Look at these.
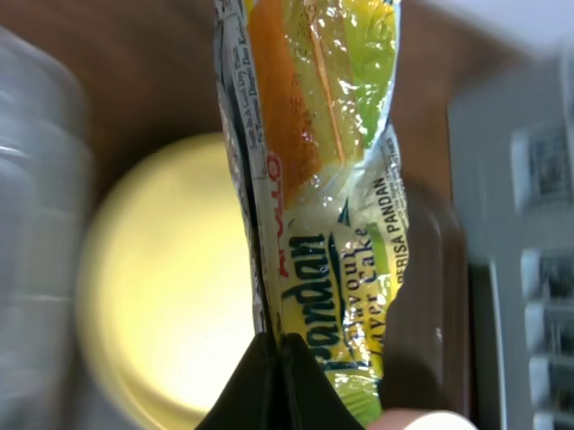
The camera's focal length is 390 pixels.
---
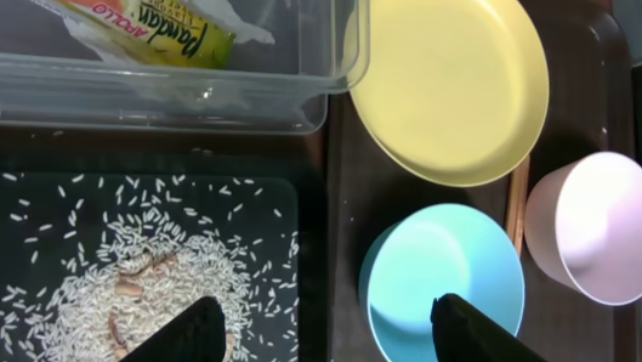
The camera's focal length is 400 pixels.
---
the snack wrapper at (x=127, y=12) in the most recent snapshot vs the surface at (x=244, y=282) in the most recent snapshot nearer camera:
the snack wrapper at (x=127, y=12) in the most recent snapshot
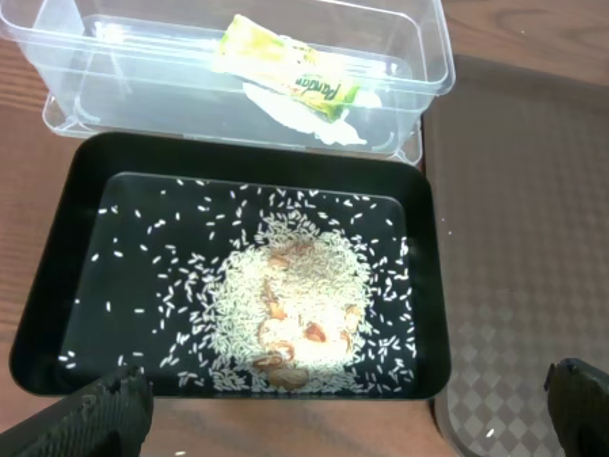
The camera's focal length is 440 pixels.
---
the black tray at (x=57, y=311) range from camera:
0.31 metres
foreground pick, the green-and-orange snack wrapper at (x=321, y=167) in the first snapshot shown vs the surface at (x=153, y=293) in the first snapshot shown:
the green-and-orange snack wrapper at (x=321, y=167) in the first snapshot shown
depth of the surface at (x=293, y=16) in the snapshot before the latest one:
0.29 metres
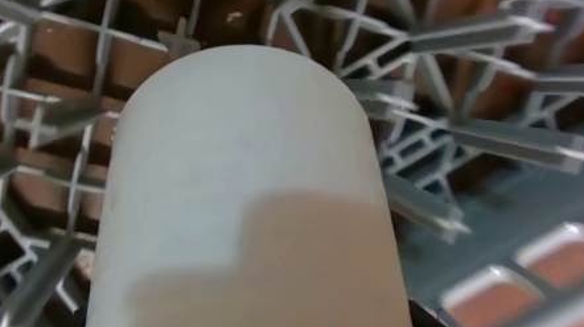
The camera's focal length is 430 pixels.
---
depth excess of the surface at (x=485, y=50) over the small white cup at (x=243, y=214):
0.17 metres
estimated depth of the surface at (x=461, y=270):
0.22 metres
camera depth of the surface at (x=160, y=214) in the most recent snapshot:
0.07 metres
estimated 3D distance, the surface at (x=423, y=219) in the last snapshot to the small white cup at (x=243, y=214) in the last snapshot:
0.12 metres
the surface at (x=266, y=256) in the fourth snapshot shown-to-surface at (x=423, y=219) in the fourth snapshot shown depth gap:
0.11 metres
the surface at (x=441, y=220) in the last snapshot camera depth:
0.17 metres
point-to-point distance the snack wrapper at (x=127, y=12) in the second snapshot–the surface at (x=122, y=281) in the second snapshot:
0.16 metres
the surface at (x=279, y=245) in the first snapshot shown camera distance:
0.10 metres
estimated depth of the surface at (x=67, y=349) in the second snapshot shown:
0.23 metres
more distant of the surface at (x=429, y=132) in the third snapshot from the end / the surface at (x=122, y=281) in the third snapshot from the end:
the surface at (x=429, y=132) in the third snapshot from the end
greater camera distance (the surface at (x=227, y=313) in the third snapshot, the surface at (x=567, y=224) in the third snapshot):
the surface at (x=567, y=224) in the third snapshot
